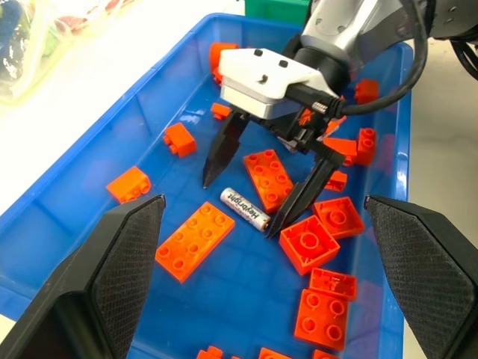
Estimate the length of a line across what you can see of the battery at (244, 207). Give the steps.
Physical span ≈ 4.8 cm
Endpoints: (222, 191), (267, 225)
Span in pixels = √((267 − 222)² + (225 − 191)²) = 56 px
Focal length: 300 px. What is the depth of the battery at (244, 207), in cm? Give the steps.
Distance from the camera = focal length × physical span / span in pixels = 300 × 4.8 / 56 = 25.7 cm
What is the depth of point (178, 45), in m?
0.306
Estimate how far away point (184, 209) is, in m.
0.251
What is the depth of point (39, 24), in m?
0.391
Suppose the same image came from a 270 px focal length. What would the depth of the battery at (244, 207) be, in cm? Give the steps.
Distance from the camera = focal length × physical span / span in pixels = 270 × 4.8 / 56 = 23.1 cm
